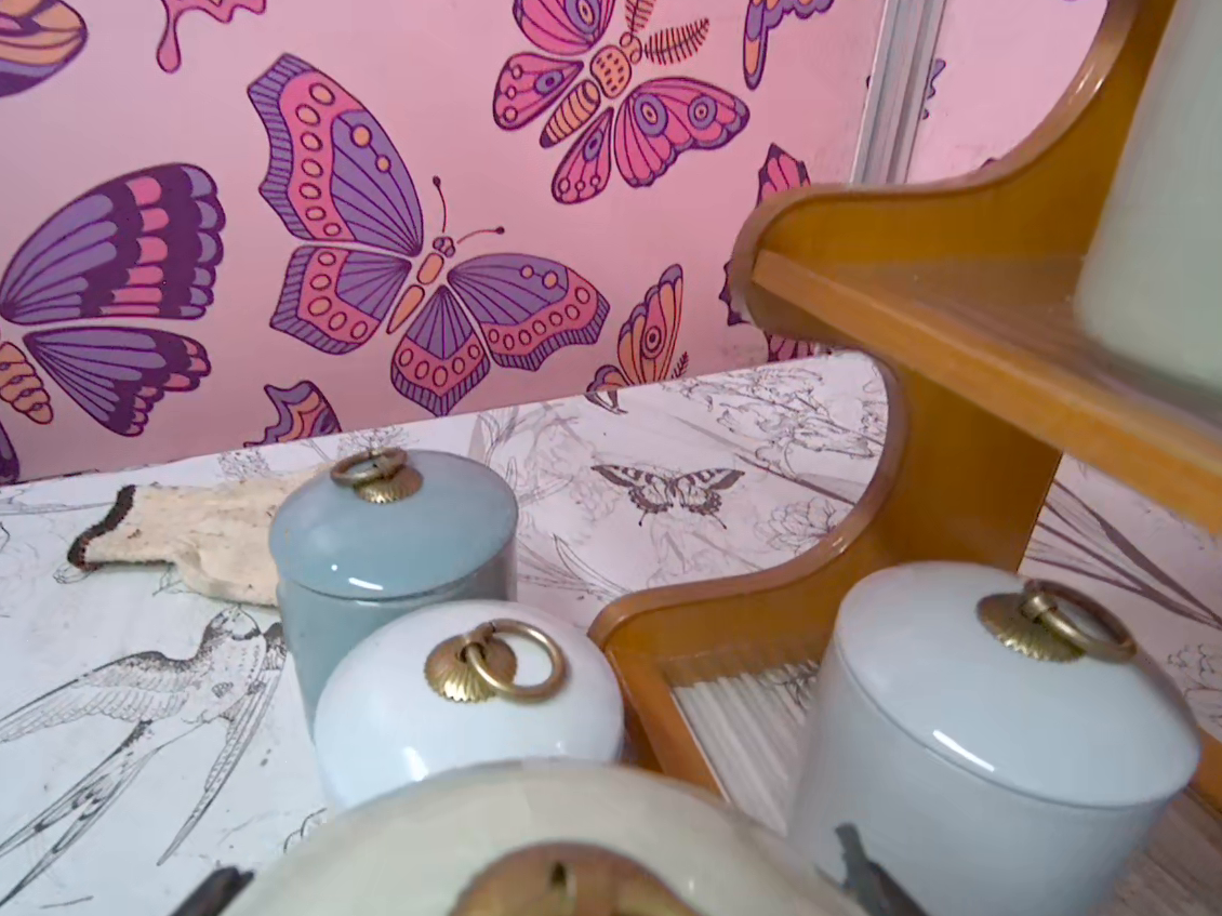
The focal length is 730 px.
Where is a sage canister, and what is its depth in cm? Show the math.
Pixel: (398, 531)
Edges: (284, 624), (501, 478)
Size in the image = √((501 − 284)² + (624 − 478)²) = 262 px
Actual size ≈ 8.2 cm
Distance from the camera = focal length × actual size ÷ size in the image = 730 × 8.2 ÷ 262 = 22.8 cm
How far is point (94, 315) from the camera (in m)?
0.471
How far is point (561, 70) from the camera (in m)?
0.517
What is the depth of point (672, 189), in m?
0.589
